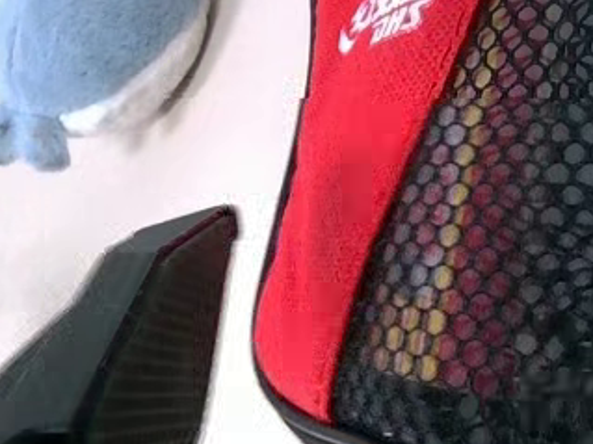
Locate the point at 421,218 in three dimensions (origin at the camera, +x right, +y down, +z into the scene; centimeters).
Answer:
(2.1, -0.1, 11.9)

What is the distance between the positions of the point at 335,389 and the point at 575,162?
0.057m

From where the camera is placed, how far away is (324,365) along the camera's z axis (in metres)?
0.131

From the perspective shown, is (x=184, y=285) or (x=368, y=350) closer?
(x=184, y=285)

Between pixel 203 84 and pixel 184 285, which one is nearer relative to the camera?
pixel 184 285

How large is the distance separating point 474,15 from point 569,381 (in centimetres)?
6.4

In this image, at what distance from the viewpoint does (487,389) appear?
3.78 inches

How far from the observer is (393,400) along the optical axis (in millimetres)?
113

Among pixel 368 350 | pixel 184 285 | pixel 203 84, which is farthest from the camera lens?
pixel 203 84

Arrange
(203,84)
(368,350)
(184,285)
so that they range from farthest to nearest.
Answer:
(203,84) → (368,350) → (184,285)

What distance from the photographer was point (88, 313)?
0.077m

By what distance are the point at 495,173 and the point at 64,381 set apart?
0.066m

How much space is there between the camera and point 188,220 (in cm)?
9.9

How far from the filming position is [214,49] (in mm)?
278

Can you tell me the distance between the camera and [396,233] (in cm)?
12.3

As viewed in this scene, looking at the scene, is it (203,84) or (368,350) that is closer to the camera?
(368,350)

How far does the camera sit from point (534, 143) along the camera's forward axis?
0.101 meters

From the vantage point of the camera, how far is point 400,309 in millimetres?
118

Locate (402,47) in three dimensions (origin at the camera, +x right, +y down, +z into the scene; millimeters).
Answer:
(20, -32, 133)

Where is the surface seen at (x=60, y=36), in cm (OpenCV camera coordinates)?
(-8.0, -6.4, 26.0)

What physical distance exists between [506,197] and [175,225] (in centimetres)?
4.6

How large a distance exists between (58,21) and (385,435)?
0.201 metres

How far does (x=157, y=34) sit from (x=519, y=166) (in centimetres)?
19.0
